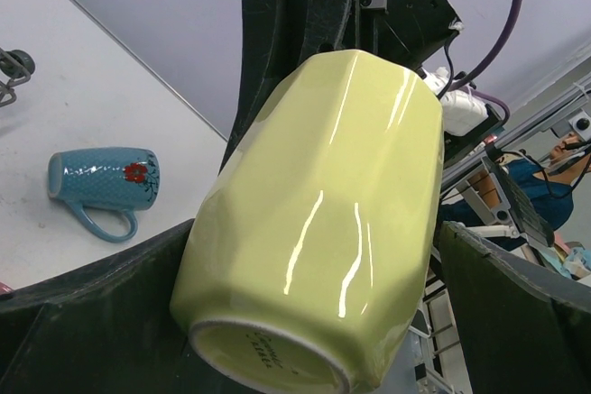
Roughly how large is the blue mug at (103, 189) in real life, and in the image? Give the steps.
Actual span ~ 11.0 cm
Edges: (103, 148), (103, 239)
Span in pixels = 239 - 148 = 91 px
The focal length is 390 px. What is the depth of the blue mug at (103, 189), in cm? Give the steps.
Depth = focal length * actual span / span in pixels = 390 * 11.0 / 91 = 47.1 cm
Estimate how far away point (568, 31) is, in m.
0.82
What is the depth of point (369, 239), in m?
0.10
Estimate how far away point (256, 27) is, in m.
0.20
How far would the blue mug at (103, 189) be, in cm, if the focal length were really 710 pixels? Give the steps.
Depth = focal length * actual span / span in pixels = 710 * 11.0 / 91 = 85.8 cm
